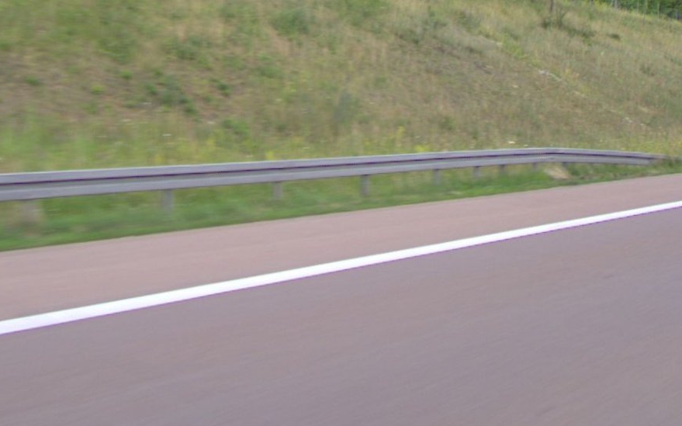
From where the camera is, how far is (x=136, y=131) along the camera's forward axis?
50.0 feet

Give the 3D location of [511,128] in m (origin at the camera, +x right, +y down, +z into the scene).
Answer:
(5.56, -2.71, 25.84)

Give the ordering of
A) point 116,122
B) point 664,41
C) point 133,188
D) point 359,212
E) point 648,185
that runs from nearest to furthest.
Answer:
point 133,188 → point 359,212 → point 116,122 → point 648,185 → point 664,41

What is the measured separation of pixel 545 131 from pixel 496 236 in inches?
712

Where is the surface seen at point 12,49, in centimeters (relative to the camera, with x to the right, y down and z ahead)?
(-738, -349, 1646)

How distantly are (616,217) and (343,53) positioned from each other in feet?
49.0

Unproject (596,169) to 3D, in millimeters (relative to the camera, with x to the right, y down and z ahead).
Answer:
(6010, -1035, 18978)

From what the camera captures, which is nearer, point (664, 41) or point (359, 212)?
point (359, 212)

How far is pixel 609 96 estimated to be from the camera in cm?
3490

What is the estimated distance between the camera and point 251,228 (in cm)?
985

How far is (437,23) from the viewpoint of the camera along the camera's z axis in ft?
111

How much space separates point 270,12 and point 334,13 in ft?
12.7

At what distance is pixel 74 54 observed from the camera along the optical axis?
17452 mm

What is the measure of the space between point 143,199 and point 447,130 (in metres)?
12.8

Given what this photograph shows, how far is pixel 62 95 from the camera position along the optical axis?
15.7 metres

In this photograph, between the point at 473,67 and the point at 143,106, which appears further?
the point at 473,67

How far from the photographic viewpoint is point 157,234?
30.7ft

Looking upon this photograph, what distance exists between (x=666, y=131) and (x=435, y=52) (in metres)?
10.3

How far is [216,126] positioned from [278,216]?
6.73m

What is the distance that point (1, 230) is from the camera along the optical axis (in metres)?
8.52

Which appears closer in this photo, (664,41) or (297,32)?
(297,32)

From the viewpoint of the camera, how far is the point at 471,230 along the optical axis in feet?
32.7

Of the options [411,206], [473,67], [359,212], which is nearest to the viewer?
[359,212]
